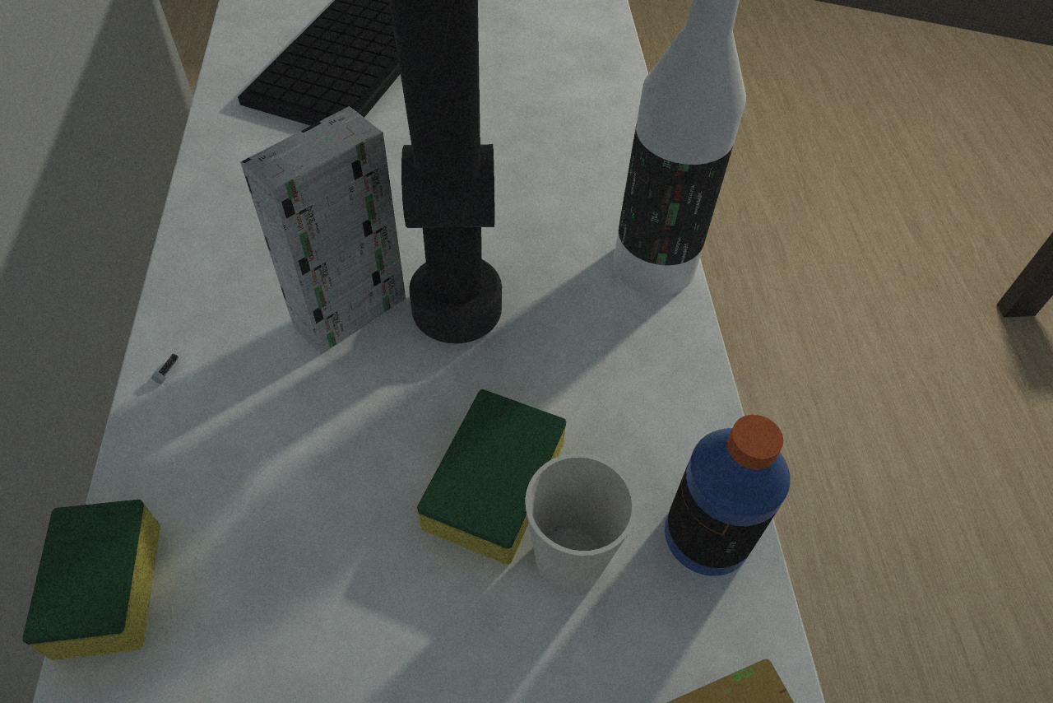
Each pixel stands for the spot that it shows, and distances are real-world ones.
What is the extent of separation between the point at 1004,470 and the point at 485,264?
4.720ft

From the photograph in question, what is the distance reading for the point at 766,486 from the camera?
0.486 metres

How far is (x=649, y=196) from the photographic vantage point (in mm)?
638

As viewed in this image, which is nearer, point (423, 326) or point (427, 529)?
point (427, 529)

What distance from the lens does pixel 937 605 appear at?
1.486 meters

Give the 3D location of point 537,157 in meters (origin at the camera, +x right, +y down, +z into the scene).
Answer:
(0.011, -0.198, 0.828)

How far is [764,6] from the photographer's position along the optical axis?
8.772 ft

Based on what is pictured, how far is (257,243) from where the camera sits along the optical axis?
0.745m

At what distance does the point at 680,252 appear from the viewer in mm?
679

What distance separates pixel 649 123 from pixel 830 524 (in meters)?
1.211

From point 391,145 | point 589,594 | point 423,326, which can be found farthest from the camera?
point 391,145

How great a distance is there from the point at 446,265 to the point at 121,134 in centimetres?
83.4

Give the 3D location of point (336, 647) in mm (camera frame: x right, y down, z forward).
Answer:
(-125, 194, 532)

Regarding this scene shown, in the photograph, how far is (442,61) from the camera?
1.415 ft

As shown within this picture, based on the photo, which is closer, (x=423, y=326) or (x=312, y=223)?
(x=312, y=223)

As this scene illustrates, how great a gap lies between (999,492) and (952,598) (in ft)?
0.898

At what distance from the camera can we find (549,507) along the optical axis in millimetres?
551

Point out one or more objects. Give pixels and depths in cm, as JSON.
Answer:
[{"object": "box", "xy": [330, 225], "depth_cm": 58.5}, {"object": "sponge", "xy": [490, 475], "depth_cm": 57.2}]
